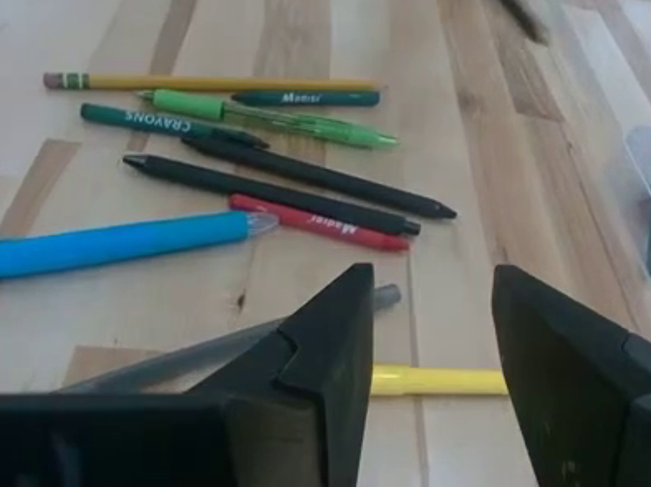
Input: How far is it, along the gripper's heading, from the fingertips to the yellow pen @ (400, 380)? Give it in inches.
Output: Looks like 3.1 inches.
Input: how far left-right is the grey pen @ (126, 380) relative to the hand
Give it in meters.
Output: Just about 0.104 meters to the left.
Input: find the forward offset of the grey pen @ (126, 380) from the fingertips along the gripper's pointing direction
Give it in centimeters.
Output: 6.0 centimeters forward.
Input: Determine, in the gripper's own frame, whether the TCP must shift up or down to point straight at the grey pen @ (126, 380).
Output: For pointing at the grey pen @ (126, 380), the required vertical shift in the gripper's own frame is down.
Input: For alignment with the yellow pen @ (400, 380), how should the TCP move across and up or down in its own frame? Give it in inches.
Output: Shift 0.2 inches to the left and 3.6 inches down.
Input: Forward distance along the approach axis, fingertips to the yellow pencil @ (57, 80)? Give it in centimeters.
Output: 17.8 centimeters ahead.
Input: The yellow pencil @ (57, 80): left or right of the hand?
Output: Left for the yellow pencil @ (57, 80).
